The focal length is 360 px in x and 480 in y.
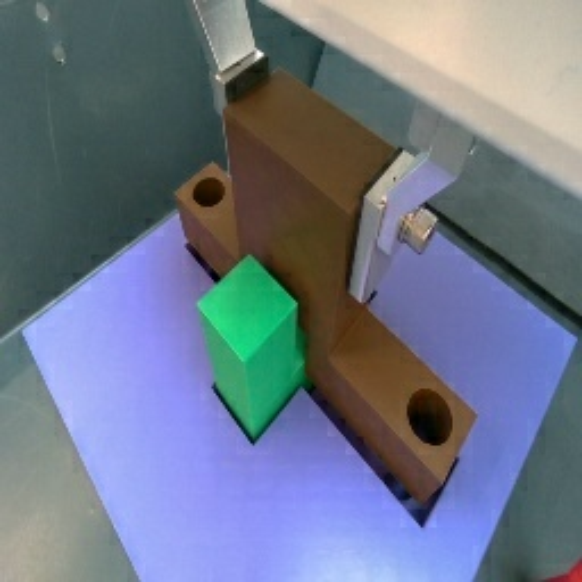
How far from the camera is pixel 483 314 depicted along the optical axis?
0.695 ft

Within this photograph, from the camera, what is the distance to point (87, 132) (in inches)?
10.22

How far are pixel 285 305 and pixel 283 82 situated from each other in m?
0.066

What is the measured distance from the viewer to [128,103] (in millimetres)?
273

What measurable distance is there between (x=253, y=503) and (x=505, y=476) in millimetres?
120

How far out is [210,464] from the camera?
0.168 metres

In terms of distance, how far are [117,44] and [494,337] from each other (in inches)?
11.56

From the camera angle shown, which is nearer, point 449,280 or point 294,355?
point 294,355

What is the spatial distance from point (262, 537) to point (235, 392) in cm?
4.9

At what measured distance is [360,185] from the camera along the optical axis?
0.371 ft

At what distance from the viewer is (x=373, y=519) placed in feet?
0.518

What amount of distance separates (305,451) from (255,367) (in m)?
0.052

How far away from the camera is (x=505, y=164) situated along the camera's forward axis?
0.295 m

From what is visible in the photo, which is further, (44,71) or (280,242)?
(44,71)

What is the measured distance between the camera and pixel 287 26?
0.343 meters

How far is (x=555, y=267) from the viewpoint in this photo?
0.279 meters

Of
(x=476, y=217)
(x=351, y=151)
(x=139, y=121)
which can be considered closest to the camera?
(x=351, y=151)

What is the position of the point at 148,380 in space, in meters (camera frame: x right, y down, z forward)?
(-0.072, 0.036, 0.188)

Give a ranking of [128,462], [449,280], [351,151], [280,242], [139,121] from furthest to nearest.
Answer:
[139,121], [449,280], [128,462], [280,242], [351,151]

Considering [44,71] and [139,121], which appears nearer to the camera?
[44,71]

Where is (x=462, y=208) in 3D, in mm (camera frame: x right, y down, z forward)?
(159, -55, 314)

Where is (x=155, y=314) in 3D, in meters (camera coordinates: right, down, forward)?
(-0.076, 0.011, 0.209)

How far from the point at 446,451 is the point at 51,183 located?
10.98 inches
